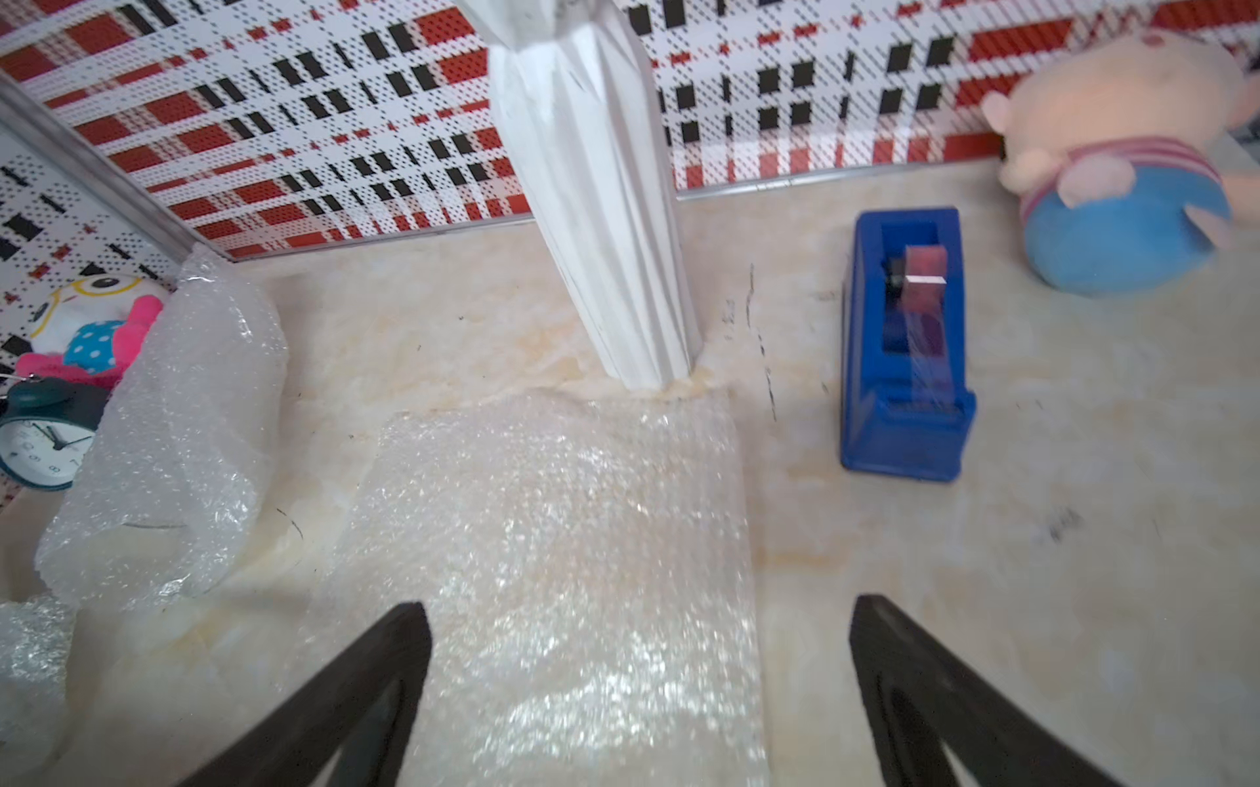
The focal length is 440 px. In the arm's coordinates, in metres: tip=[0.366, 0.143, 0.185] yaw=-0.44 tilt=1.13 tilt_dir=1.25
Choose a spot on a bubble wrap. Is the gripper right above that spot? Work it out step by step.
Bubble wrap: at (548, 515)
Spot straight below the gripper: (716, 704)
Error right in the image ≈ -0.105 m
Error up in the image ≈ 0.104 m
Image right, in the arm's axes = (cos(yaw), sin(yaw)) = (cos(-0.44), sin(-0.44)) = (0.905, -0.426)
Image up, in the arm's axes = (-sin(yaw), cos(yaw)) = (0.426, 0.905)
Move = error right · image right + error up · image up = -0.105 · (0.905, -0.426) + 0.104 · (0.426, 0.905) = (-0.051, 0.139) m
Target = tip + move = (0.366, 0.143) + (-0.051, 0.139) = (0.315, 0.282) m
Distance to move = √((-0.051)² + 0.139²) = 0.148 m
Lined up (within 0.02 m)? 0.148 ≥ 0.02, so no
